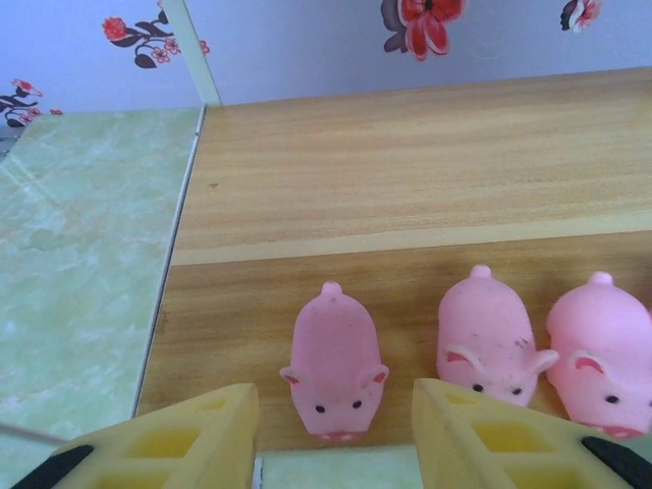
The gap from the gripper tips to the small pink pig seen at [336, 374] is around 3 cm.
